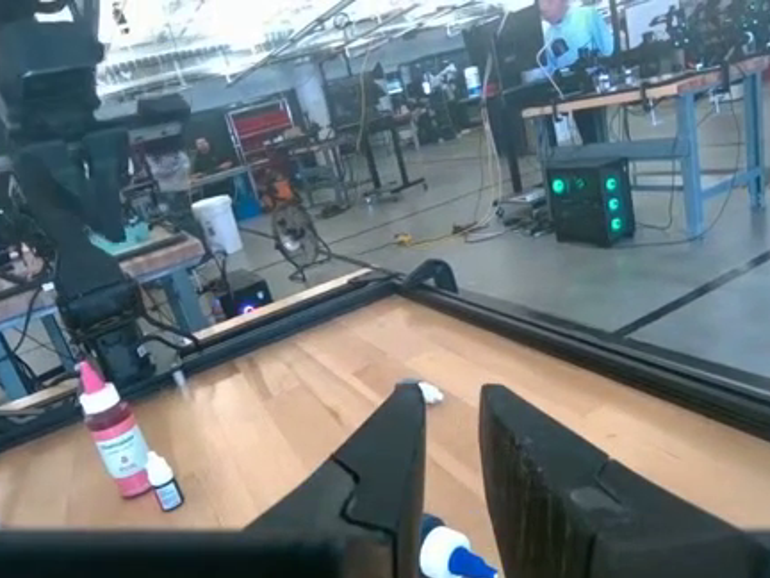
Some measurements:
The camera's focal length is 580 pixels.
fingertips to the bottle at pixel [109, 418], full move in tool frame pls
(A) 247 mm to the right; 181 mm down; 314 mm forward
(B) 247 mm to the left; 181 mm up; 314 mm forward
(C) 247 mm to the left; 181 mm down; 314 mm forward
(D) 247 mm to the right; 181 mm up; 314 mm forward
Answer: C
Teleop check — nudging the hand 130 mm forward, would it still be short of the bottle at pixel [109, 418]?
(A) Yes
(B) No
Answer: A
